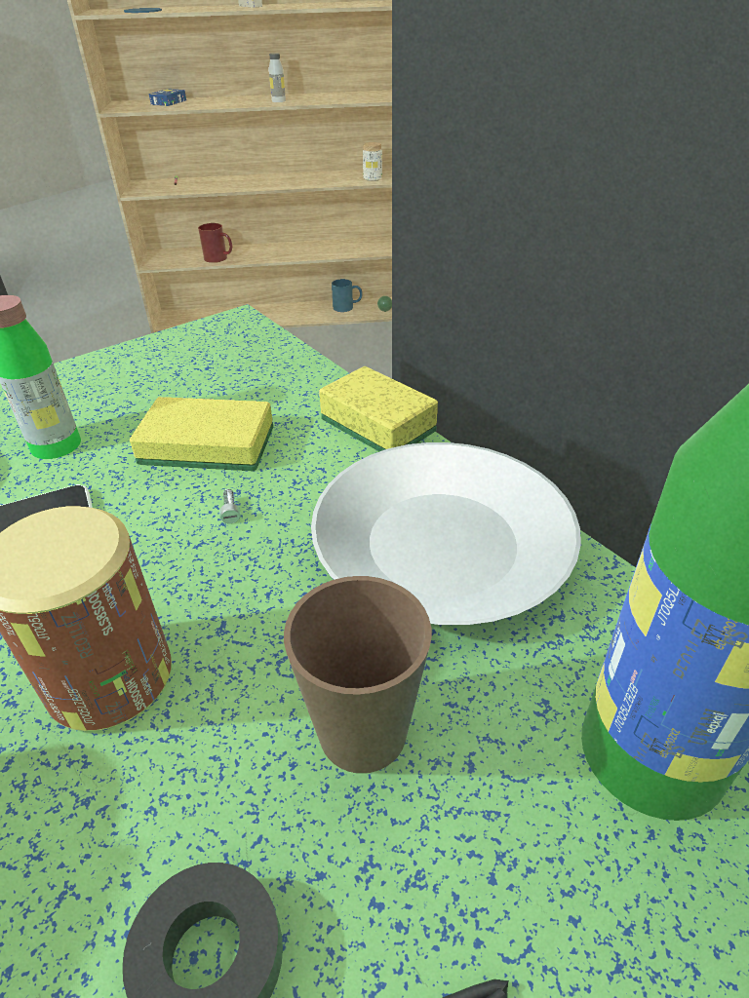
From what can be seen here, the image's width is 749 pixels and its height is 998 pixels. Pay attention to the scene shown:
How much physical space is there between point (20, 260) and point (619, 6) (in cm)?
306.6

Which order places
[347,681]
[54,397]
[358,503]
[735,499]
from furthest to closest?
[54,397]
[358,503]
[347,681]
[735,499]

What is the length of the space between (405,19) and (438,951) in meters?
0.85

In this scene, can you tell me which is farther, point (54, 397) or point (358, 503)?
point (54, 397)

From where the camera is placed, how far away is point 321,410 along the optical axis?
23.91 inches

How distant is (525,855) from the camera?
324 mm

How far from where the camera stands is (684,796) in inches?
12.57

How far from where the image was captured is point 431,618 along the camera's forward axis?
0.41 m

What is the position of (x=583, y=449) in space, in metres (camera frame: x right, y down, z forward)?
(0.244, -0.057, 0.779)

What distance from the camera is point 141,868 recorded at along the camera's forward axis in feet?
1.06

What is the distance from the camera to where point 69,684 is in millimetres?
345

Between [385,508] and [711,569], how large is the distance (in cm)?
29.7

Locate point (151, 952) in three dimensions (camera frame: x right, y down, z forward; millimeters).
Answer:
(-93, 190, 279)

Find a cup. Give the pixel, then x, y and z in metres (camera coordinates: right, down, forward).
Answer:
[359, 653], at (-0.008, 0.086, 0.370)

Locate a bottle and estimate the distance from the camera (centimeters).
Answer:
(33, 385), 53.2 centimeters

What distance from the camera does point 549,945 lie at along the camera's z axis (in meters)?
0.29

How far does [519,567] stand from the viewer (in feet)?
1.51

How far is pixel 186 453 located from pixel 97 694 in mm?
243

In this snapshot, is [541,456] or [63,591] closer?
[63,591]
